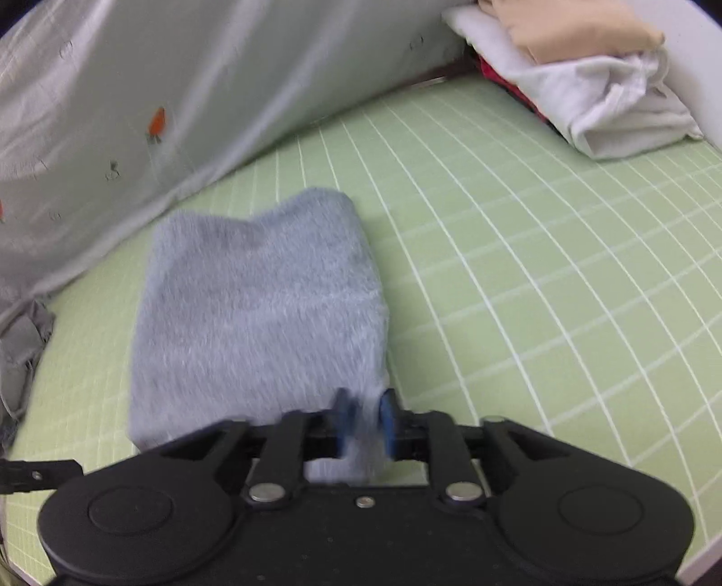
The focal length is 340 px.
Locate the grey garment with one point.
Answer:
(257,305)

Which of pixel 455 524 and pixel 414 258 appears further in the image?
pixel 414 258

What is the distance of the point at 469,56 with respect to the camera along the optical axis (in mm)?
402

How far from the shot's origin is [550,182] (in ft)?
0.985

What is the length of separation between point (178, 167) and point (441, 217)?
0.440 meters

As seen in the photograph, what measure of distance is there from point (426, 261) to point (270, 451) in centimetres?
24.6

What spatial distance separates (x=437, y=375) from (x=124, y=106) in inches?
21.96

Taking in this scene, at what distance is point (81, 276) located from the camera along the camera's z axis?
58.0 centimetres

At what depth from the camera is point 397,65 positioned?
1.293 ft

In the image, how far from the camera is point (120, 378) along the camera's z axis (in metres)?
0.346

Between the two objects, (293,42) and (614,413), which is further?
(293,42)

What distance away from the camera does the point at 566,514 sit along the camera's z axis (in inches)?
1.69

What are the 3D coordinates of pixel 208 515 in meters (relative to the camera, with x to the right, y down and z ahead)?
(-0.027, 0.035, 0.045)

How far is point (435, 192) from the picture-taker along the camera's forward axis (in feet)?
1.116

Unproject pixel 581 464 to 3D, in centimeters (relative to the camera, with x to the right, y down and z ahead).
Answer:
(4.5, 3.2, 5.5)

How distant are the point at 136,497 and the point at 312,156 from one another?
50.6 cm

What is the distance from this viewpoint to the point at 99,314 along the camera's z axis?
1.520ft
